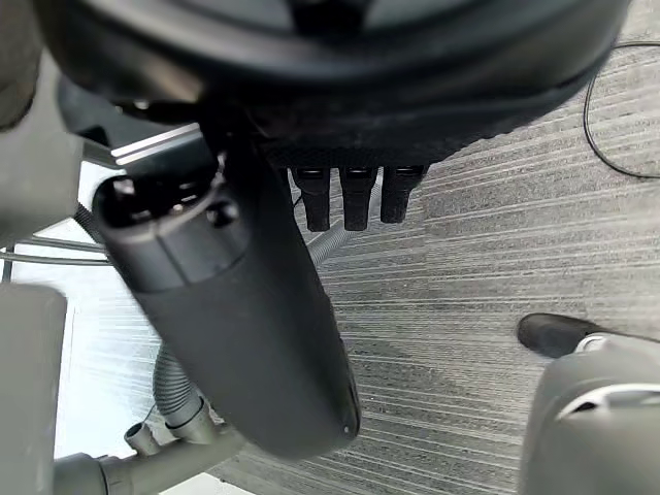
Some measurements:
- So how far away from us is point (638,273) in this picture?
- It's 0.449 meters away.
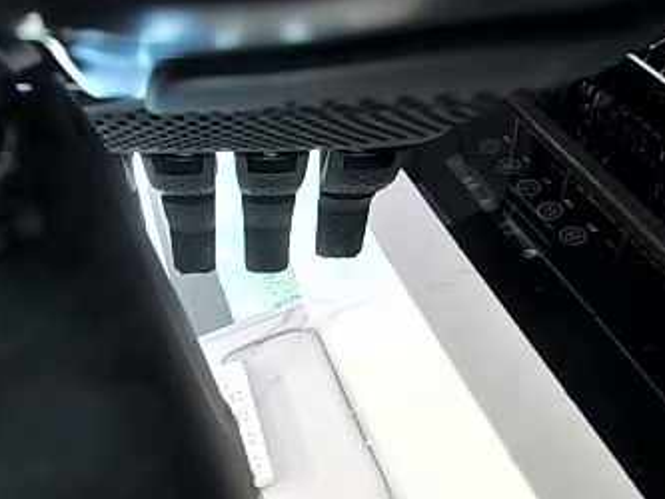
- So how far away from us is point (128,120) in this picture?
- It's 0.082 meters away.
